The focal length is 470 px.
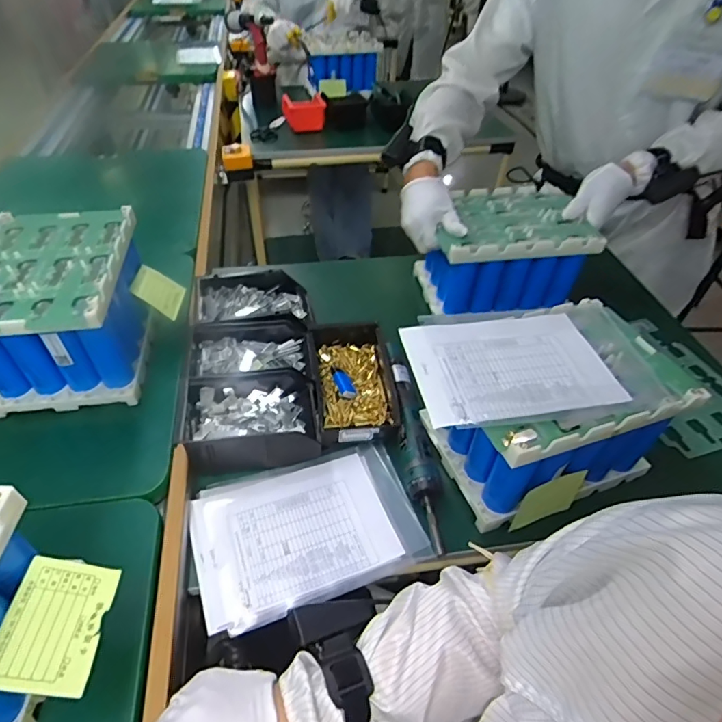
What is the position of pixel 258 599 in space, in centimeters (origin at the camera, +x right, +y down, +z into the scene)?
(-10.7, 24.9, 48.3)

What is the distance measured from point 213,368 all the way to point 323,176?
4.272 feet

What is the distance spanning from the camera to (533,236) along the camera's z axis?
2.388 feet

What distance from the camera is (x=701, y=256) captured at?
91.7cm

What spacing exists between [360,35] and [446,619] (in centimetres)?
174.4

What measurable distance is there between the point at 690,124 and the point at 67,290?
88.9 cm

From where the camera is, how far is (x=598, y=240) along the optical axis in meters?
0.706

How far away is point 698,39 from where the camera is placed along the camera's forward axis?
698 mm

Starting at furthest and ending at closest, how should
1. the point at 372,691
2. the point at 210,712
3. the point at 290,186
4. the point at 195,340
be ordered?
the point at 290,186, the point at 195,340, the point at 372,691, the point at 210,712

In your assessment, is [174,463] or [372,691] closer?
[372,691]

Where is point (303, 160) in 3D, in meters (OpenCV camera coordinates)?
(-0.162, -0.560, 1.330)

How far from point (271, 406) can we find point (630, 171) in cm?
64.5

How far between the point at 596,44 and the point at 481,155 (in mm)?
671

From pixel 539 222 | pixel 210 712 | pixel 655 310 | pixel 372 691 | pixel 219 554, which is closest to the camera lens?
pixel 210 712

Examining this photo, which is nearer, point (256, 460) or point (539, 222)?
point (256, 460)

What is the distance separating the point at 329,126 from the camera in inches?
55.19

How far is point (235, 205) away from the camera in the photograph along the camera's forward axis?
1655 millimetres

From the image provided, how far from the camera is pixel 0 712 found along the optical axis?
34.3 centimetres

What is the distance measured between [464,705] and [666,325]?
2.228ft

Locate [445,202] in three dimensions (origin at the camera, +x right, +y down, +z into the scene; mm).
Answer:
(128, -244, 740)

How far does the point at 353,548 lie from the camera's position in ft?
1.733

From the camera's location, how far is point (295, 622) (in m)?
0.403

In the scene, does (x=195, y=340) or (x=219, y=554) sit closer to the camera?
(x=219, y=554)
